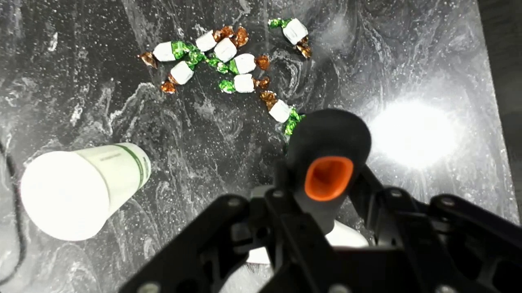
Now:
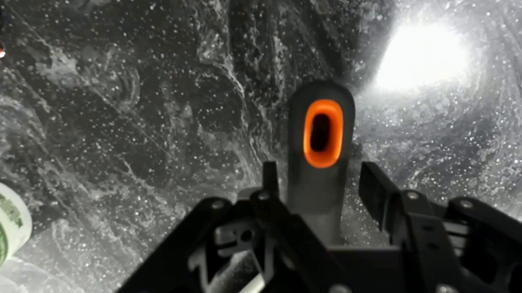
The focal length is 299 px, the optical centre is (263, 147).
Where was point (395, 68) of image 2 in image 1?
hidden
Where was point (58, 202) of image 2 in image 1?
[169, 172]
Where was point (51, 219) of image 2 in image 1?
[160, 180]
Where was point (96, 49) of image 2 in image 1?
[227, 108]
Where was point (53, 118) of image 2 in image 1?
[189, 130]
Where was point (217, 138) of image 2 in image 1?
[267, 169]
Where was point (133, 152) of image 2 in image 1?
[222, 161]
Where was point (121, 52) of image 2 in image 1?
[239, 113]
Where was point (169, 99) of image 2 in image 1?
[252, 142]
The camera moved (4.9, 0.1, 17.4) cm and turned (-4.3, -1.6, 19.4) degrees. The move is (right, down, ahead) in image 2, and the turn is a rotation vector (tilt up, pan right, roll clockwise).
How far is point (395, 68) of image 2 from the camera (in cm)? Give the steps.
Match in image 1: hidden, so can't triangulate
Estimated depth ≈ 17.2 cm
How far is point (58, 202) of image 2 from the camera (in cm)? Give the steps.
Match in image 1: (169, 172)
Lens distortion: small
Without the rotation = (169, 172) rotated by (4.3, 1.6, -19.4) degrees = (188, 178)
Parallax in x = 188 - 58 = 130 px
Pixels from centre = 188 - 263 = -75 px
Depth = (focal length * move right - pixels from centre * move ahead) / parallax = (299 * 4.9 - (-75) * 17.4) / 130 = (1465.1 - (-1305)) / 130 = 2770.1 / 130 = 21.3 cm
